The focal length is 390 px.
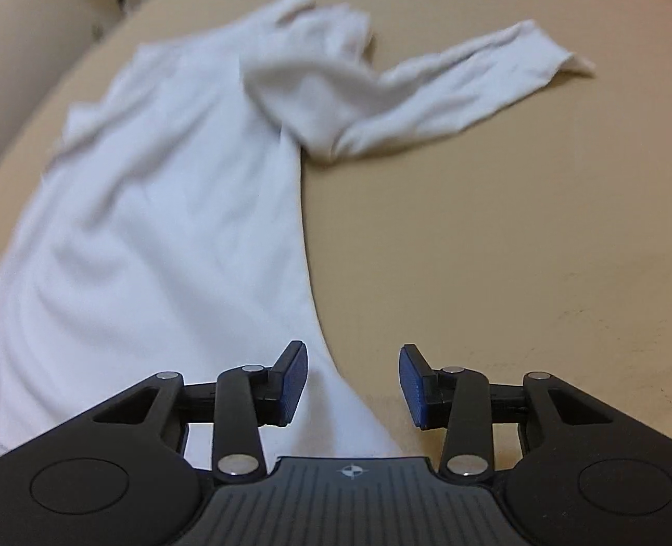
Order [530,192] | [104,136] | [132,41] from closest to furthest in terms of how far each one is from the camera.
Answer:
[530,192], [104,136], [132,41]

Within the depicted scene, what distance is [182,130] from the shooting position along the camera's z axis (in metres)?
0.325

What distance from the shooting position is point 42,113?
663mm

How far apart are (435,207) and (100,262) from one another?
0.865 feet

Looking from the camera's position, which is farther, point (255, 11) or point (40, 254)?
point (255, 11)

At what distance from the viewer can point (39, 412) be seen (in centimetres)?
22.3

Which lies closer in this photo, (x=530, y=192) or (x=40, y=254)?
(x=530, y=192)

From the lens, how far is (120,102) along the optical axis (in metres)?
0.430

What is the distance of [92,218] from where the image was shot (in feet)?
1.028

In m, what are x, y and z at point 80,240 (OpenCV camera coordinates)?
(-0.237, -0.029, 0.307)

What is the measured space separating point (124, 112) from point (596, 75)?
0.539 m

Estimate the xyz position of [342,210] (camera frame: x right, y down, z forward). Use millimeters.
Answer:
(4, -41, 257)

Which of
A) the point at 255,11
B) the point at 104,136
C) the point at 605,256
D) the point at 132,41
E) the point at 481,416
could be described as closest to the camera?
the point at 481,416

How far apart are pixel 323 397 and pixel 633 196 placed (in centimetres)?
23.5

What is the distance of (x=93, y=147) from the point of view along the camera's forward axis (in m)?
0.388

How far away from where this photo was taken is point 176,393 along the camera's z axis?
86 millimetres

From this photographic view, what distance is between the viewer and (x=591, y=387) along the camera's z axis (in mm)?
157

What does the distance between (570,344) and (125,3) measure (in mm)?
2454

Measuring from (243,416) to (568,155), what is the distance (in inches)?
10.58

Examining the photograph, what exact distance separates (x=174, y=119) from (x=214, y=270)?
193mm

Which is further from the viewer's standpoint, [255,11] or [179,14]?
[179,14]

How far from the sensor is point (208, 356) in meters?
0.214

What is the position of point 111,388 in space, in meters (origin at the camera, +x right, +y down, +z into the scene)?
(-0.148, 0.075, 0.219)
